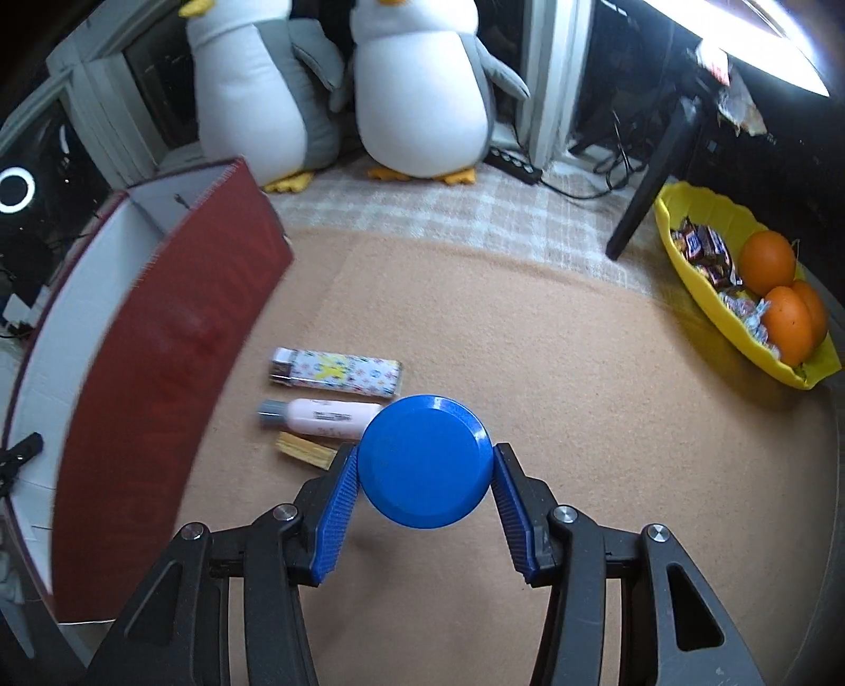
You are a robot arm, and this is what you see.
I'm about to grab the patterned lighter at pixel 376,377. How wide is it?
2.1 cm
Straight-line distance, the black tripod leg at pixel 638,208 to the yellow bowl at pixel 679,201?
8.5 cm
